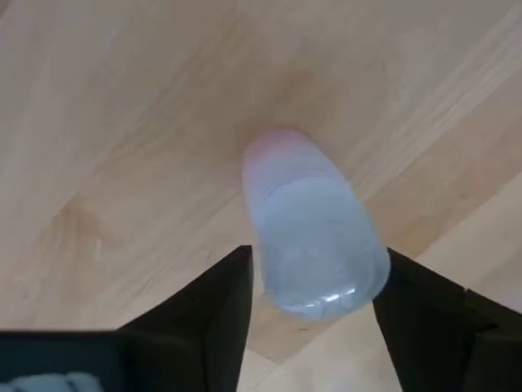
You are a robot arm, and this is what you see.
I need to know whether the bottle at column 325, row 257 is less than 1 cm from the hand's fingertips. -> No.
